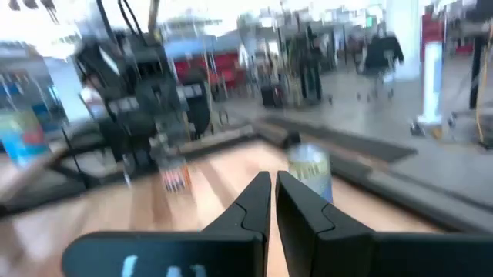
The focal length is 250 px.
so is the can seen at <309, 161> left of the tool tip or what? Nope.
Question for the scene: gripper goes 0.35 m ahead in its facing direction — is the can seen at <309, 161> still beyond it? Nope.
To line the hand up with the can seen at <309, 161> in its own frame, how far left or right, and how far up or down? 0.077 m right, then 0.107 m down.
